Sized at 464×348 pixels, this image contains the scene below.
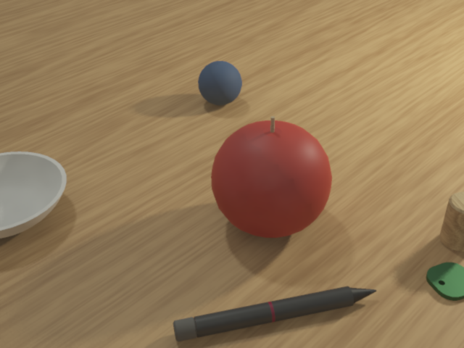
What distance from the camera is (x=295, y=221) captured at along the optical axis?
354mm

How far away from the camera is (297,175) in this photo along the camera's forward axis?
0.34m

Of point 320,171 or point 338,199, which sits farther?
point 338,199

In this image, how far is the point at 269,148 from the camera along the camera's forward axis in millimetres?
348

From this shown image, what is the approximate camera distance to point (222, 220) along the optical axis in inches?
15.87

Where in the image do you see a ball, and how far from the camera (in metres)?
(220, 83), 0.506 metres

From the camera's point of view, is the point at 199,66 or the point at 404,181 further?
the point at 199,66

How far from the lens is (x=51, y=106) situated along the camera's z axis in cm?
53.6

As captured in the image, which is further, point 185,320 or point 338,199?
point 338,199

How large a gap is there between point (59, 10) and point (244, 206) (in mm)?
504

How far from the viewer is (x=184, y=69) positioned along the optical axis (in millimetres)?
596

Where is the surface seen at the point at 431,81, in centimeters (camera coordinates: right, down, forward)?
(19.3, -9.0, 56.5)

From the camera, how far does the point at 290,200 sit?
34.5 centimetres

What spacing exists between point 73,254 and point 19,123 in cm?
18.6

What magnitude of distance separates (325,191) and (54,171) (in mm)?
196

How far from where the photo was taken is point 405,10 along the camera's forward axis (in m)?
0.72

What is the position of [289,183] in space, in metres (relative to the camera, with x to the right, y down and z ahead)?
(0.034, 0.006, 0.343)

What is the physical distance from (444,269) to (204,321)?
6.00 inches
